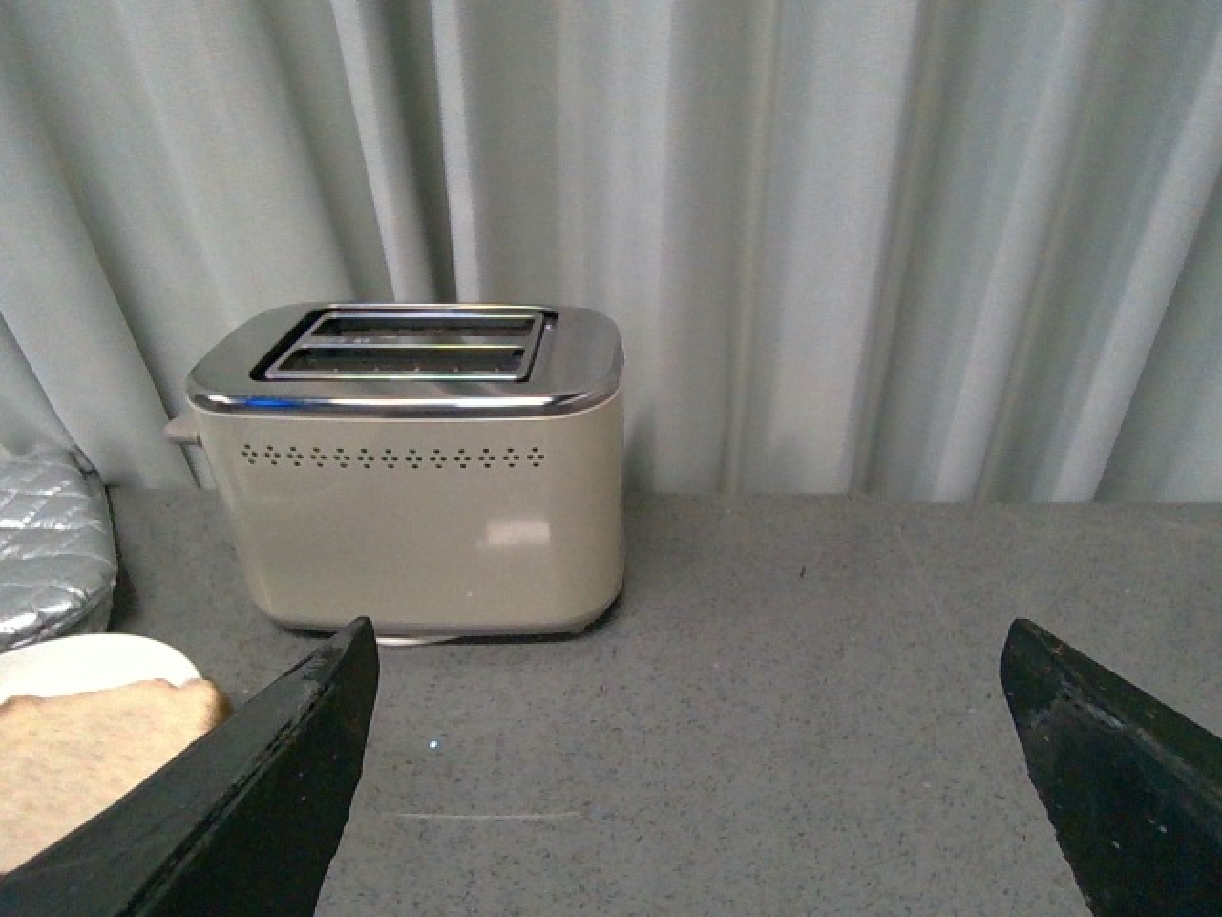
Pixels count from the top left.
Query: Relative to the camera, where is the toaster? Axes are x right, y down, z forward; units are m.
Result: (-0.111, 0.000, 0.422)
